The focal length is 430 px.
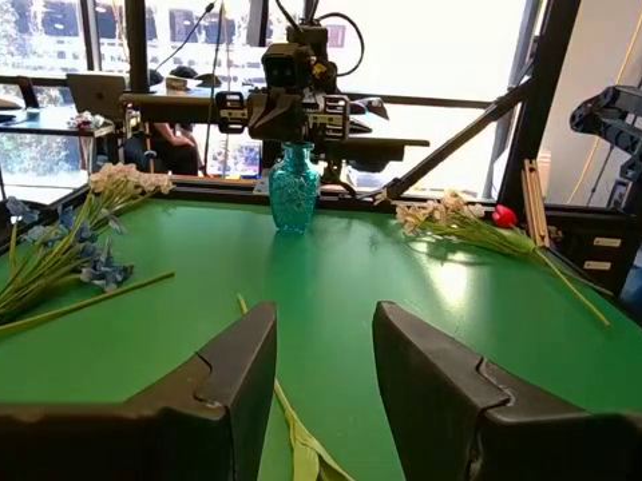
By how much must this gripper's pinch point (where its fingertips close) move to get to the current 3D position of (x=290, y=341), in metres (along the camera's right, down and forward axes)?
(-0.030, 0.072, 0.283)

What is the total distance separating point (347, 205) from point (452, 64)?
300.5 centimetres

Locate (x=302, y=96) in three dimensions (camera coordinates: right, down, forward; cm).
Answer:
(-2.4, -17.9, 54.0)

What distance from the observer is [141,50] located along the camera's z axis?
102.9 cm

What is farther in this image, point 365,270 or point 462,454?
point 365,270

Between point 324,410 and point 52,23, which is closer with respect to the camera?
point 324,410

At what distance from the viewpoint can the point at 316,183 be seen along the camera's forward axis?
0.646 meters

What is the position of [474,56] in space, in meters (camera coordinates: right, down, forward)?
(1.131, -1.369, 3.314)

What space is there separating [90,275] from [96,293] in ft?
0.084

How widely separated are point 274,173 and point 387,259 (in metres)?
0.199

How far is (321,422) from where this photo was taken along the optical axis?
305 mm

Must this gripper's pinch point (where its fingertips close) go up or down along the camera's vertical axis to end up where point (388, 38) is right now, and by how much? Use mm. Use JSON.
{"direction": "up", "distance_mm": 1526}

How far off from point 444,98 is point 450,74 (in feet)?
0.577

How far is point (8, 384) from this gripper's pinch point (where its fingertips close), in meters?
0.317

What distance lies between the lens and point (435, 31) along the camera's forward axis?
324.4cm

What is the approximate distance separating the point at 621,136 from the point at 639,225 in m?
0.160

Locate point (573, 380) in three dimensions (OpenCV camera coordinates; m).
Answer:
(0.215, 0.120, 0.384)

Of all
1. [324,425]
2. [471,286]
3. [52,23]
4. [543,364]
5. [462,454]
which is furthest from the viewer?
[52,23]

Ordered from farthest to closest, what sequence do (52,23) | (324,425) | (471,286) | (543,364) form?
1. (52,23)
2. (471,286)
3. (543,364)
4. (324,425)

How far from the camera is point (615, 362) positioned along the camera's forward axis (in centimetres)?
41.7

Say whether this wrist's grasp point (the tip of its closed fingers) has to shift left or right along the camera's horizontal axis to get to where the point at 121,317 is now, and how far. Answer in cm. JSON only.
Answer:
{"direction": "left", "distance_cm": 19.4}

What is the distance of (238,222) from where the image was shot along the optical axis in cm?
66.7

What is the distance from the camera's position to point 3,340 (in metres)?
0.349

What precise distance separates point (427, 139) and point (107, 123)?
4.967 ft

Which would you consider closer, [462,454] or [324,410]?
[462,454]

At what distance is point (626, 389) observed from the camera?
1.248ft

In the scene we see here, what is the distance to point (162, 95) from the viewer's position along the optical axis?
41.71 inches
